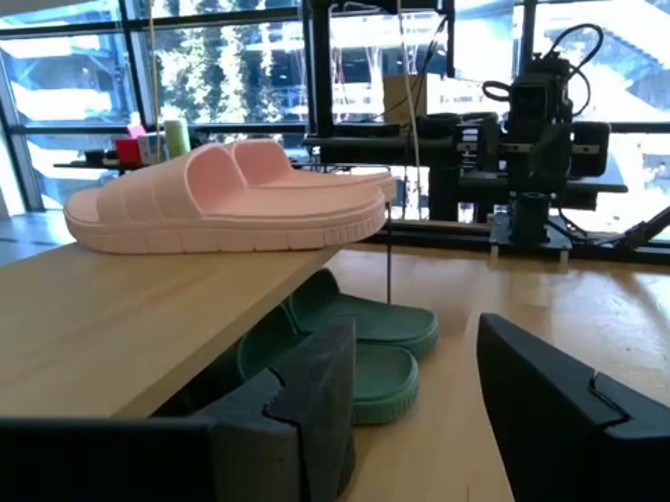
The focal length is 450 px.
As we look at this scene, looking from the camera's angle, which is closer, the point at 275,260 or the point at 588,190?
the point at 275,260

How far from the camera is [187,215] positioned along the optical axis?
0.994ft

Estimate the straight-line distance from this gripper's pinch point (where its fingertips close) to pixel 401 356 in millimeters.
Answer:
291

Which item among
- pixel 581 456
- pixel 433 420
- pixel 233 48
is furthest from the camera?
pixel 233 48

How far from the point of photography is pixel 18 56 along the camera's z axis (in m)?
3.480

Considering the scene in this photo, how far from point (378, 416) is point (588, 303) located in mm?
338

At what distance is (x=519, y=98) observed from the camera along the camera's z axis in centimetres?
54.4

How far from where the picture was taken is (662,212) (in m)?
0.625

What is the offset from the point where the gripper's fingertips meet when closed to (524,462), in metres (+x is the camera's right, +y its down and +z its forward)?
(0.012, 0.017, -0.032)

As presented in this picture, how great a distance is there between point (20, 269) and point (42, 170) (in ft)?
13.167

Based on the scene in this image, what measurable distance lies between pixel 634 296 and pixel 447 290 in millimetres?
237

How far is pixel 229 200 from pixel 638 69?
2.685 meters

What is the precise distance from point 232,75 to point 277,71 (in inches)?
13.21

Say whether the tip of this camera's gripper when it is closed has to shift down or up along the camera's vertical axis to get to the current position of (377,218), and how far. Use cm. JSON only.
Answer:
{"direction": "up", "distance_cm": 4.3}

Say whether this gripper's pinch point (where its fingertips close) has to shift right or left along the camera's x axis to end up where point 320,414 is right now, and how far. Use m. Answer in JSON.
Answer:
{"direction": "left", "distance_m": 0.023}

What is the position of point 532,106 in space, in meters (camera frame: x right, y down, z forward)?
(0.244, -0.179, 0.537)

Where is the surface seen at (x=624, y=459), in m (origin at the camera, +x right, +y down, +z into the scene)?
(0.033, 0.024, 0.048)

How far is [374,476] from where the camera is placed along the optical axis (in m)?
0.294

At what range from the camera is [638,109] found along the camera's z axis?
7.471 ft

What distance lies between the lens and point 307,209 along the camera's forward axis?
31.4cm

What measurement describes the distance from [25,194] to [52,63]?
1043 mm

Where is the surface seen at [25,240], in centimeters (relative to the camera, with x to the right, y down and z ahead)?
(-201.7, -6.7, 314.6)

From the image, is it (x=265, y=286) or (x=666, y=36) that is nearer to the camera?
(x=265, y=286)

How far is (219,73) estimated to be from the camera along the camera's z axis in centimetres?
328.7

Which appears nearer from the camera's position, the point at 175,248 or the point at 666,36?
the point at 175,248

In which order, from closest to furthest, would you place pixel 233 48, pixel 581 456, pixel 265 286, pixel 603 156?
pixel 581 456 → pixel 265 286 → pixel 603 156 → pixel 233 48

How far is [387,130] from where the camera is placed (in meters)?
1.141
